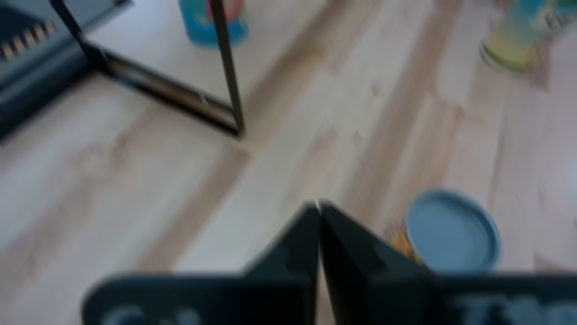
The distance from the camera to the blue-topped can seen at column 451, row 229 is 20.7cm.
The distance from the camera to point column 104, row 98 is 32.3cm.
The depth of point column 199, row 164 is 28.4cm.
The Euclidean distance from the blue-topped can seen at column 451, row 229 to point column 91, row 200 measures 29.9cm.
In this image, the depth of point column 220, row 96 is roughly 27.0cm.
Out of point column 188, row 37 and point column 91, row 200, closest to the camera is point column 91, row 200.
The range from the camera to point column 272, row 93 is 33.8cm.
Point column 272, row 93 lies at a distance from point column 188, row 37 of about 10.6cm.
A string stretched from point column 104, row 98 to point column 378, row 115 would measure 30.6cm.
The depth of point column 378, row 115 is 32.6cm.
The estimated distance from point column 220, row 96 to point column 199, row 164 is 6.9cm.
